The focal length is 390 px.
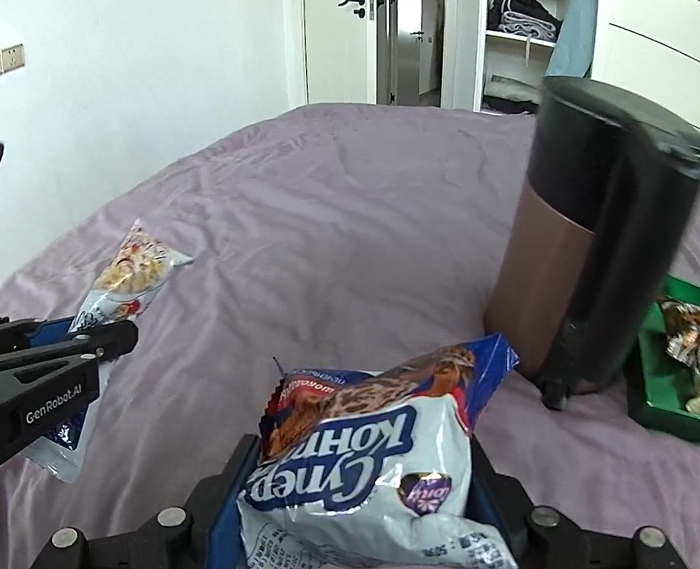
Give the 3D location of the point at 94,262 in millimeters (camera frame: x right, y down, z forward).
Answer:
(-323, -40, 416)

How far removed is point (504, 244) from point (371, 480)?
40.2cm

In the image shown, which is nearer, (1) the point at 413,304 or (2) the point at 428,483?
(2) the point at 428,483

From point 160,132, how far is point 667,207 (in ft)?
5.279

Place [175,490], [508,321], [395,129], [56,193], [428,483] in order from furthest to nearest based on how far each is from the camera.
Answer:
[56,193] → [395,129] → [508,321] → [175,490] → [428,483]

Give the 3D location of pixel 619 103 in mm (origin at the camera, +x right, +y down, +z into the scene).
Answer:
(152, -112, 166)

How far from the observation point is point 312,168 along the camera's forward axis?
24.48 inches

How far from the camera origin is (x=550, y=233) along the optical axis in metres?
0.229

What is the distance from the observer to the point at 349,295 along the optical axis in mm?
343

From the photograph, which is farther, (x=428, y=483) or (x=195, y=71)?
(x=195, y=71)

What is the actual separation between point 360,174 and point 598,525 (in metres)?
0.546

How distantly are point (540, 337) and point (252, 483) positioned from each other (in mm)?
245

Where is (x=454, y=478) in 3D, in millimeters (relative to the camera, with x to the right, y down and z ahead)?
(22, 39, 70)

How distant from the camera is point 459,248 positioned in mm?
410

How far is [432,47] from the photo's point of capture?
3454 mm

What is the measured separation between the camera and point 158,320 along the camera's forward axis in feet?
1.048

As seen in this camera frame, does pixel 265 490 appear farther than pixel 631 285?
No

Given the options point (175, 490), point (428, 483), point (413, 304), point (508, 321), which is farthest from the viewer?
point (413, 304)

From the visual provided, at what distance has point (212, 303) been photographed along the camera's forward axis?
337 mm

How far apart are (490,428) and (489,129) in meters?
0.849

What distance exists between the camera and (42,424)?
0.294 ft

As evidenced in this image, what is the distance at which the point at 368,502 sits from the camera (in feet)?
0.213

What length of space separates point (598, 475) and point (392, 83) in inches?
138.12
